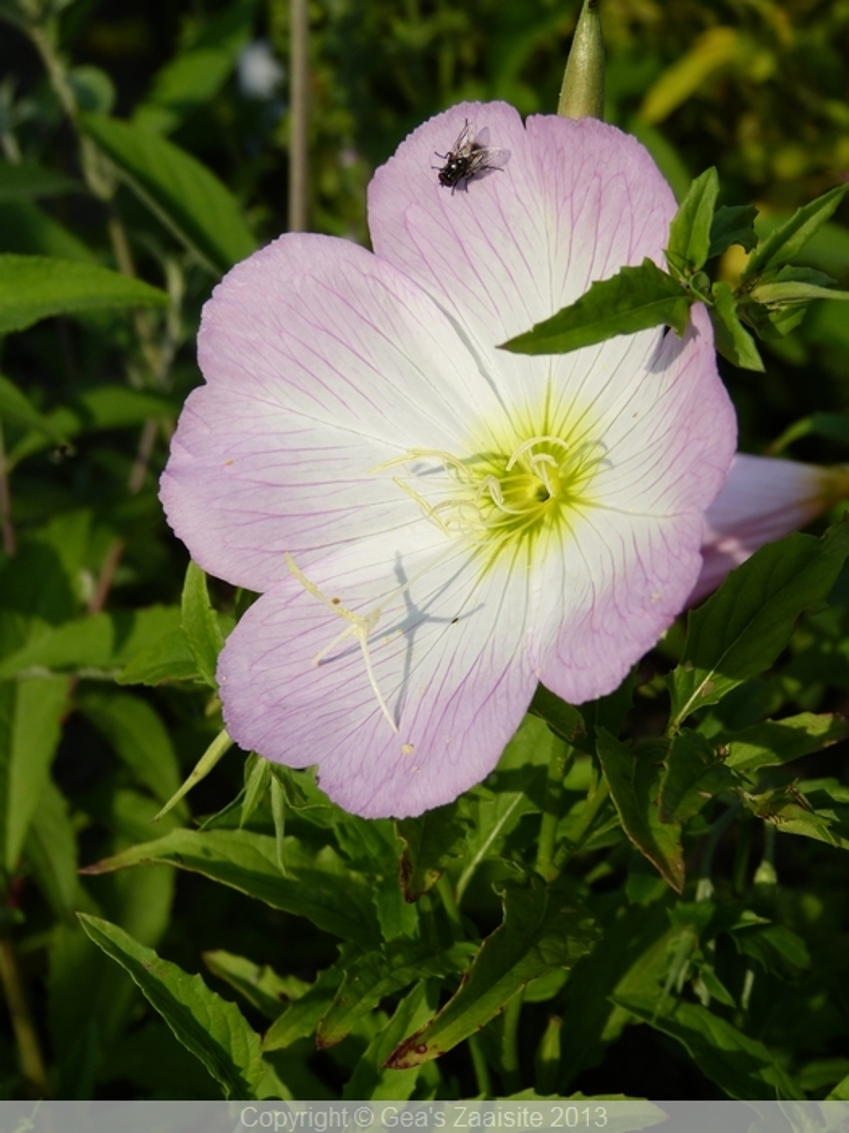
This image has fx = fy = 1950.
0.029 m wide hole, the oenothera speciosa flower at <443, 463> pass or not
A: No
B: Yes
-> A
Measure the flower petal at <636, 517> for me, longest side.
A: 0.066 m
B: 0.031 m
C: 0.015 m
D: 0.140 m
-> B
Please tell me the depth of the oenothera speciosa flower at <443, 463> as seen from the camera.
A: 0.929 m
B: 0.173 m
C: 0.530 m
D: 0.303 m
-> B
What depth would a depth sensor at the camera report for the black fly at <469, 157>?
A: 0.160 m
B: 0.243 m
-> A
